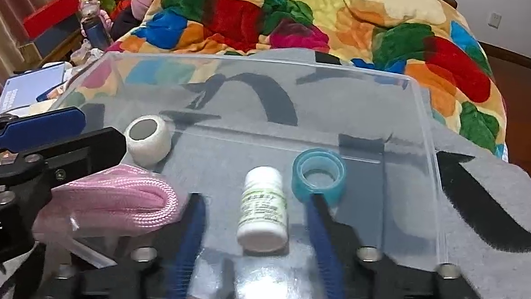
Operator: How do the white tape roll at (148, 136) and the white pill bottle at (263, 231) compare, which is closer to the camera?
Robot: The white pill bottle.
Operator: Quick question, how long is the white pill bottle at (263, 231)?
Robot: 0.054 m.
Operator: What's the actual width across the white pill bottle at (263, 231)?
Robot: 0.026 m.
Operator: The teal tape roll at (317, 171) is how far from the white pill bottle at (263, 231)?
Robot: 0.068 m.
